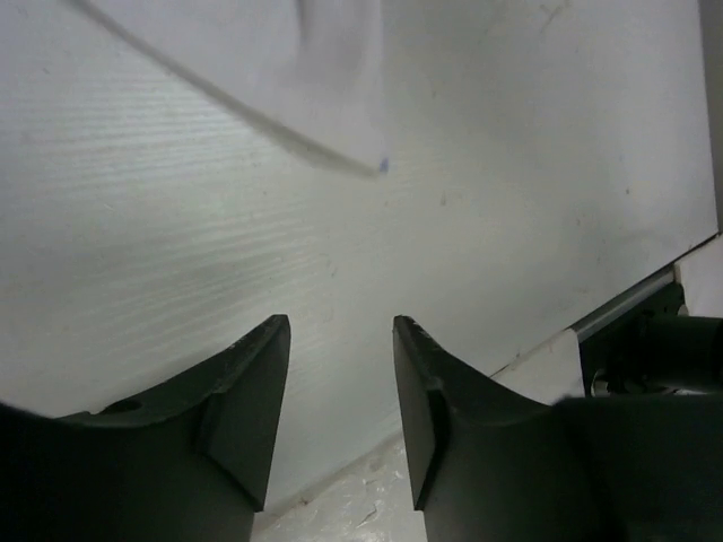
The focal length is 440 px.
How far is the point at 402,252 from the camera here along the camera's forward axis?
0.24 metres

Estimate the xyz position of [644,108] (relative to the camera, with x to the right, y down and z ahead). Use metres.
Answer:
(0.274, -0.158, 0.410)

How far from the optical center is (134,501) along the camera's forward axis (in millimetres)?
57

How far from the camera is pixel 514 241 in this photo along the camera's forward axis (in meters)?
0.29

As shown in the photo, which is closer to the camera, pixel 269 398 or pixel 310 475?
pixel 269 398

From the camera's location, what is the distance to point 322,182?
208 millimetres

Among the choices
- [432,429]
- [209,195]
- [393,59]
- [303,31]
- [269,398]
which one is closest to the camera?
[432,429]

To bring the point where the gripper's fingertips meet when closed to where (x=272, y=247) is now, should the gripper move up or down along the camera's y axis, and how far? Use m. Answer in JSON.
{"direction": "up", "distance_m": 0.030}

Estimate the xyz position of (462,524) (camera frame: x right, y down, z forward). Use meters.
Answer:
(0.018, 0.041, 0.073)

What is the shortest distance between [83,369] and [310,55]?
0.532 feet

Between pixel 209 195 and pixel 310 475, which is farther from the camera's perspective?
pixel 310 475

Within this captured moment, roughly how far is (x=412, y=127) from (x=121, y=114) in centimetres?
14.4

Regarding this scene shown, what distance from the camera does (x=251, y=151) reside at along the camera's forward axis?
187mm

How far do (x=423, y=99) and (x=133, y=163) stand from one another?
0.16 metres

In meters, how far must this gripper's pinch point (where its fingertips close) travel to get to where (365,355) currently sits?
0.08

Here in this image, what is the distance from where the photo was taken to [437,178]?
252 mm

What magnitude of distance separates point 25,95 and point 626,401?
0.18 metres

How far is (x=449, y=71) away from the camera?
0.840ft

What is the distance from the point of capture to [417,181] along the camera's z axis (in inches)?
9.56

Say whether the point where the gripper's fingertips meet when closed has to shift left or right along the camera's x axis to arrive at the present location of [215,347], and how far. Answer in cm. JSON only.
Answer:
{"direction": "left", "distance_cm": 5.2}

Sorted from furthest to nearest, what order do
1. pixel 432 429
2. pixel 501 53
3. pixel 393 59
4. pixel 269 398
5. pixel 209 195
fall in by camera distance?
pixel 501 53, pixel 393 59, pixel 209 195, pixel 269 398, pixel 432 429

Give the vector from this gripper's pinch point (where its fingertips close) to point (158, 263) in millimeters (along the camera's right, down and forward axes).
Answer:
(-69, -22, 17)

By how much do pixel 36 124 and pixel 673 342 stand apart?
16.82 inches

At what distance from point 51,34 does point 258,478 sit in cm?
15.7

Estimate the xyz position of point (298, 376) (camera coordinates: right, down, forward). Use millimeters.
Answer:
(-25, 45, 202)

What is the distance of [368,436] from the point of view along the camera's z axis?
225 mm
